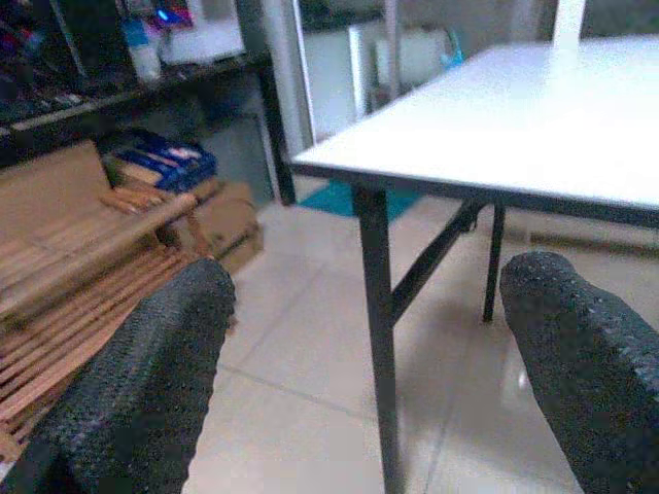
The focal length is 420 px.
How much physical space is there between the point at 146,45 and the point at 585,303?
55.76 inches

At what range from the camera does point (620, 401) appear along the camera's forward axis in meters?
0.06

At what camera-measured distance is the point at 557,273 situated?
0.08 m

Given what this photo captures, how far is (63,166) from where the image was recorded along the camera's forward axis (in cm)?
99.1

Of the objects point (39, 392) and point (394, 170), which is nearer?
point (394, 170)

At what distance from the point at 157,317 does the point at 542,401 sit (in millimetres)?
78

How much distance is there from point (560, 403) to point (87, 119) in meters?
1.18

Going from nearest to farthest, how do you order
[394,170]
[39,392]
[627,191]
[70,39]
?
[627,191]
[394,170]
[39,392]
[70,39]

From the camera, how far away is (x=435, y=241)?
0.66 m

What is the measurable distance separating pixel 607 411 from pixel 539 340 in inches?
0.84

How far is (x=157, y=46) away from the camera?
1311 mm

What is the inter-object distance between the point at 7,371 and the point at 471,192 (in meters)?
0.93

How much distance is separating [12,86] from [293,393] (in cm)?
101.2

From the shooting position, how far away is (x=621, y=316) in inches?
2.71

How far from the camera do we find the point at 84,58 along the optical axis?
99.1 centimetres

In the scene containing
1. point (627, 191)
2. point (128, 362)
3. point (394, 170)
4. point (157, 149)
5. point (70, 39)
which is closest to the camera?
point (128, 362)

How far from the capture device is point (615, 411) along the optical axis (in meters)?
0.06

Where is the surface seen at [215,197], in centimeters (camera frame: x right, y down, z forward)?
(-36.9, -15.3, 131.9)

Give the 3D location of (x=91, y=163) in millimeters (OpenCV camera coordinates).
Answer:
(-608, -207, 1046)

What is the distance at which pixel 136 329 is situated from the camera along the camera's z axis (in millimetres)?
69

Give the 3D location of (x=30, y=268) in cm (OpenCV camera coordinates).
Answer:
(-58.9, 4.4, 80.9)

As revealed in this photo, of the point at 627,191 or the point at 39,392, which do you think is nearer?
the point at 627,191

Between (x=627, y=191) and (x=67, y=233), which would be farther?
(x=67, y=233)
